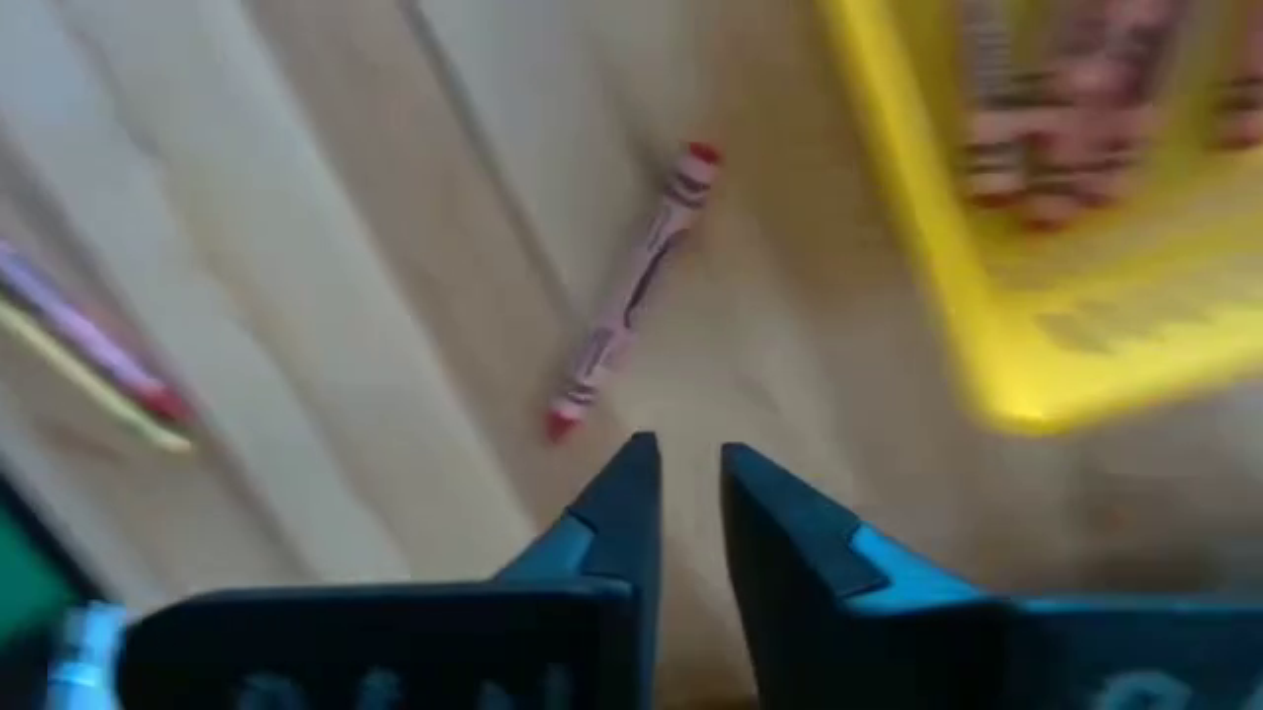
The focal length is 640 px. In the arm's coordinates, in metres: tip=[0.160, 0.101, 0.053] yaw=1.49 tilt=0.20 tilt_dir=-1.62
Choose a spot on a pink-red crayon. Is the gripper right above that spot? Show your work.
Pink-red crayon: at (695, 174)
Where the gripper would land: (735, 338)
Gap right in the picture ≈ -0.011 m
Gap up in the picture ≈ 0.042 m
Picture right, in the arm's axes = (cos(yaw), sin(yaw)) = (cos(1.49), sin(1.49)) = (0.081, 0.997)
Picture up, in the arm's axes = (-sin(yaw), cos(yaw)) = (-0.997, 0.081)
Move = gap right × picture right + gap up × picture up = -0.011 × (0.081, 0.997) + 0.042 × (-0.997, 0.081) = (-0.043, -0.008) m
New position = tip + move = (0.160, 0.101) + (-0.043, -0.008) = (0.117, 0.093) m
Length of the move = √((-0.043)² + (-0.008)²) = 0.044 m
Lined up (within 0.02 m)? 0.044 ≥ 0.02, so no
